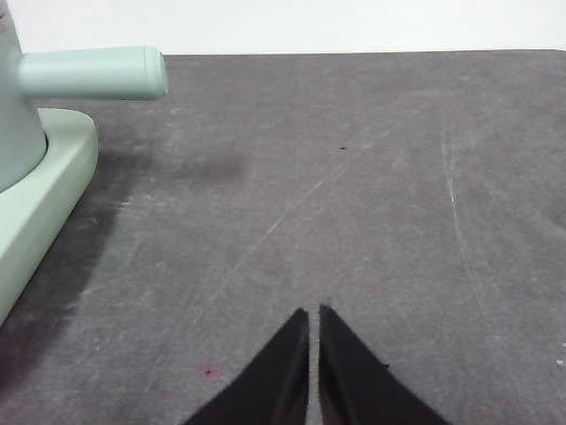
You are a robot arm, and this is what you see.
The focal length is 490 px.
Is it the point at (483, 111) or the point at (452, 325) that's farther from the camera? The point at (483, 111) is the more distant one.
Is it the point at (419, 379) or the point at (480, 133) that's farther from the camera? The point at (480, 133) is the more distant one.
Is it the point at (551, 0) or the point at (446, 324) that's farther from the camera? The point at (551, 0) is the more distant one.
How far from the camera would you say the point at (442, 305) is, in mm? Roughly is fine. Roughly 284 millimeters.
